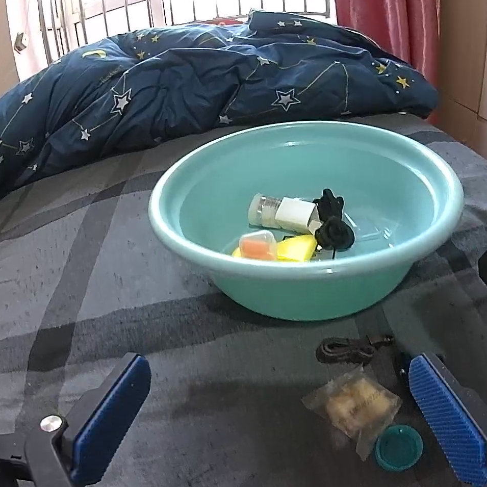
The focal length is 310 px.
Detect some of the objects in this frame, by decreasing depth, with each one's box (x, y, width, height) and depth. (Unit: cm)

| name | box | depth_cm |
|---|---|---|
| clear plastic bottle | [248, 194, 73, 40] | 32.2 |
| black cable | [313, 189, 42, 69] | 31.0 |
| light green plastic basin | [149, 121, 314, 200] | 30.8 |
| yellow object | [277, 234, 40, 28] | 30.5 |
| black cable | [316, 336, 78, 29] | 21.2 |
| clear plastic food bag | [302, 366, 99, 94] | 18.3 |
| teal plastic lid | [374, 425, 49, 47] | 16.4 |

